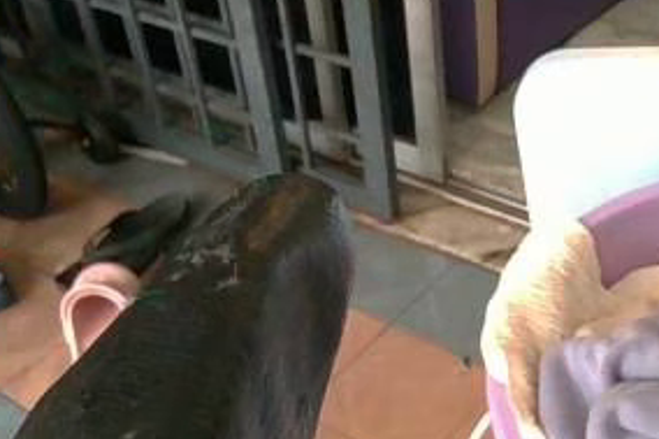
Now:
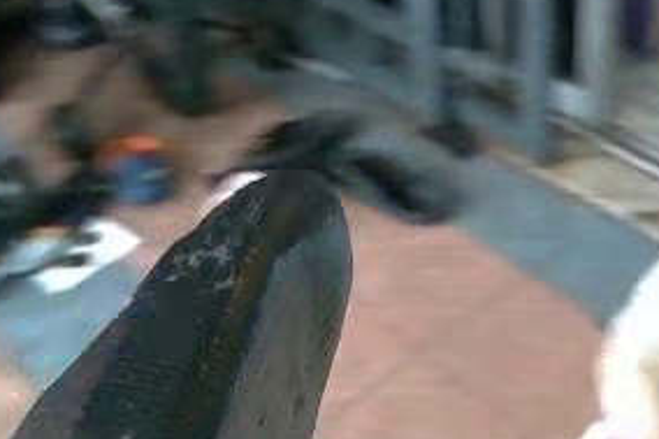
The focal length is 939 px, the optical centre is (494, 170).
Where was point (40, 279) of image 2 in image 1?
out of view
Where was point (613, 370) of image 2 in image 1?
[488, 339]
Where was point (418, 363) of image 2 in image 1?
hidden
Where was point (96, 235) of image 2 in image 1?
out of view
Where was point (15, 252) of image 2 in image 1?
out of view
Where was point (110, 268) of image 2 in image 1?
out of view
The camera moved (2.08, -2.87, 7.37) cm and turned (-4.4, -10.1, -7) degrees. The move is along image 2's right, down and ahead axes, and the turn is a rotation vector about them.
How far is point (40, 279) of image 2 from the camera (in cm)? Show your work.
Match in image 1: out of view, so can't triangulate
Depth by eye ≈ 121.4 cm
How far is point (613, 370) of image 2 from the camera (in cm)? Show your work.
Match in image 1: (488, 339)
Lens distortion: small
Corrected for the turn = (488, 339) rotated by (4.4, 10.1, 7) degrees = (638, 275)
Shift in y = 275 - 370 = -95 px
Pixels from centre = 275 - 170 = 105 px
Depth = (focal length · move down - pixels from centre · move ahead) / shift = (939 · (-2.87) - 105 · 7.37) / (-95) = (-2694.93 - 773.85) / (-95) = -3468.78 / (-95) = 36.5 cm
